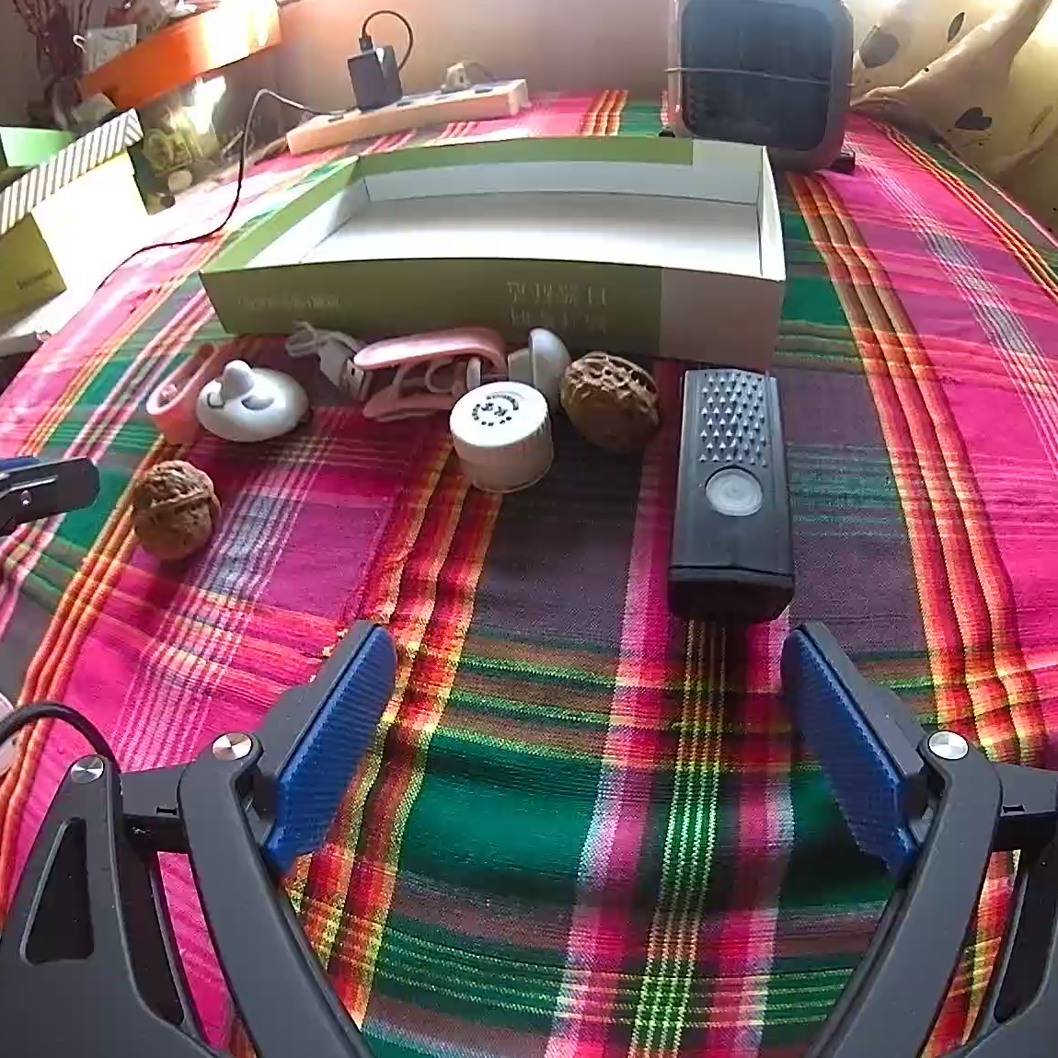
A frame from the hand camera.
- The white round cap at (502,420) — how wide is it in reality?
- About 25 millimetres.
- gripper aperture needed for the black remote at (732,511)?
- About 25 millimetres.
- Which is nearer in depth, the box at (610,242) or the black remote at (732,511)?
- The black remote.
